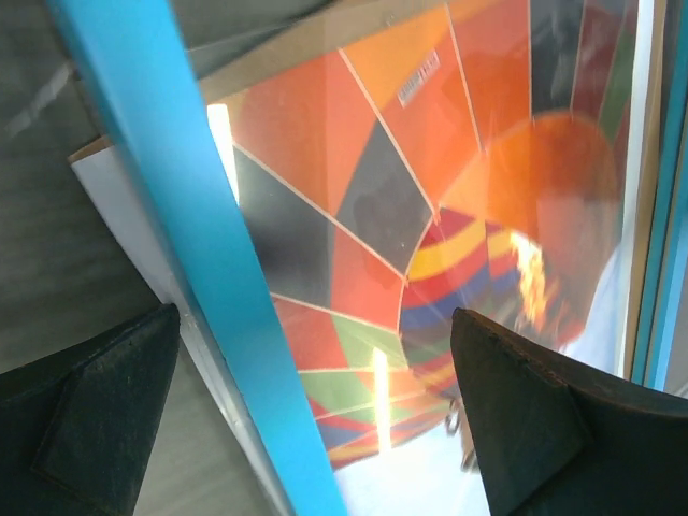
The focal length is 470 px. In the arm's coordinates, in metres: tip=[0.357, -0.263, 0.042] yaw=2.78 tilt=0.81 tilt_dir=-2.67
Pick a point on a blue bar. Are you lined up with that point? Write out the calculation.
Blue bar: pixel (674, 217)
Going straight down, the gripper lands at: (274, 293)
Offset right in the image ~ 0.329 m
Offset up in the image ~ -0.009 m (measured in the arm's xy plane; from this camera angle, the point appears above the landing spot)
Image right, in the arm's axes = (cos(yaw), sin(yaw)) = (cos(2.78), sin(2.78)) = (-0.935, 0.354)
Image up, in the arm's axes = (-sin(yaw), cos(yaw)) = (-0.354, -0.935)
Move = offset right * image right + offset up * image up = 0.329 * (-0.935, 0.354) + (-0.009) * (-0.354, -0.935) = (-0.304, 0.125) m
New position = tip + move = (0.357, -0.263) + (-0.304, 0.125) = (0.053, -0.138) m
Distance to move = sqrt((-0.304)**2 + 0.125**2) = 0.329 m
Lined up (within 0.02 m)? 0.329 >= 0.02, so no
